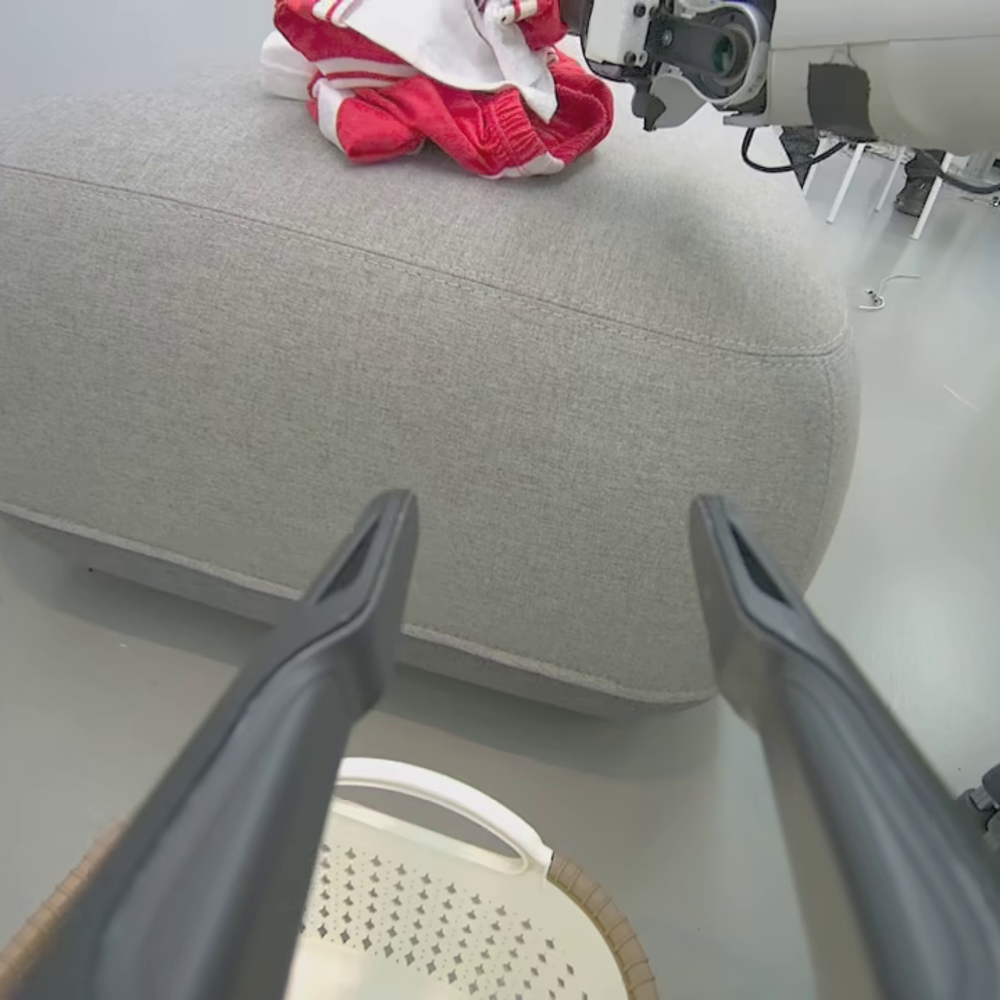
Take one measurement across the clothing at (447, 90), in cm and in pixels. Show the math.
True size ≈ 19.1 cm
Edges: (279, 90), (609, 90)
Size in pixels = 609 - 279 = 330 px
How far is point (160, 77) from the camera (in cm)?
40.4
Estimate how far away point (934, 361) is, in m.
1.241
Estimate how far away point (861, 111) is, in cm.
28.0
